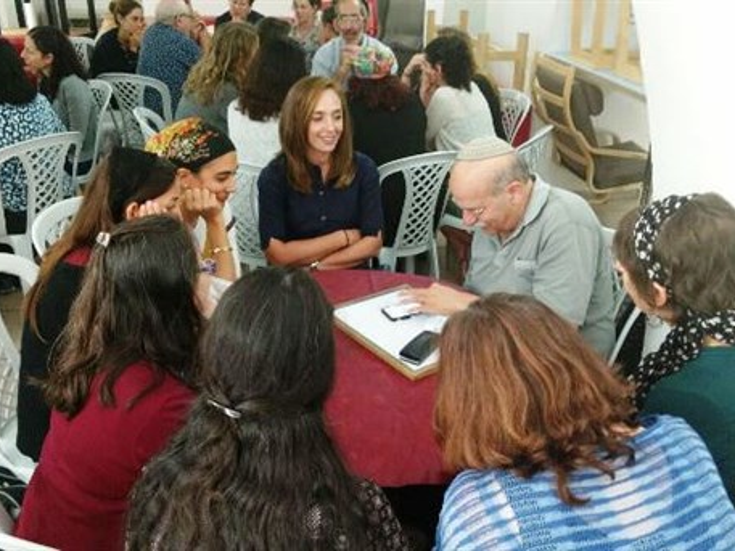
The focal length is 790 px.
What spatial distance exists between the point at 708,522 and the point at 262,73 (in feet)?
8.46

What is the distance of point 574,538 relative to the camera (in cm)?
111

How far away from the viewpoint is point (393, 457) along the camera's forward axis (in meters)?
1.64

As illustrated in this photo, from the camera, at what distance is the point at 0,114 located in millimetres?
3360

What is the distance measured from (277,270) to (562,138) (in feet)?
15.3

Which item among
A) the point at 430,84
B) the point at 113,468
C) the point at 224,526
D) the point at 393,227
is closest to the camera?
the point at 224,526

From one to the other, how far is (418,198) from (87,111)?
1935 mm

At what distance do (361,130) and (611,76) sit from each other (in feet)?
8.74

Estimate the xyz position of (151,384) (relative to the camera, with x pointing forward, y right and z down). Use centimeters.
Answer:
(143, -39, 20)

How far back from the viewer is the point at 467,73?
380 cm

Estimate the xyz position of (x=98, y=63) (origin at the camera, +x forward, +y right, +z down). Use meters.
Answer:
(5.20, -1.76, -1.39)

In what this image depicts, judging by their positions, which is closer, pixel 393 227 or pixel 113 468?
pixel 113 468

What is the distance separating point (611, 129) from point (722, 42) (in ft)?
13.1

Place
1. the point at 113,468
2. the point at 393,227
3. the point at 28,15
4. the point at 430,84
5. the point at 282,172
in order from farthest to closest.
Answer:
the point at 28,15
the point at 430,84
the point at 393,227
the point at 282,172
the point at 113,468

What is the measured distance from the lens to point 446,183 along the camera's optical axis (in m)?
3.42

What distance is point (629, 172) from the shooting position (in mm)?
4960

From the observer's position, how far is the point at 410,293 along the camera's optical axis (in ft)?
7.09

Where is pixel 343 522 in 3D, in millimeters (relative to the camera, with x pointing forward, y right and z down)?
(1186, -36, 371)

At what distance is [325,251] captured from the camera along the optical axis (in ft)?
9.38

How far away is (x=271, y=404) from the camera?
118 centimetres

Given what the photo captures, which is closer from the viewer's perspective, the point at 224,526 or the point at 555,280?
the point at 224,526

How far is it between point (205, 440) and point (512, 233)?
4.46 feet
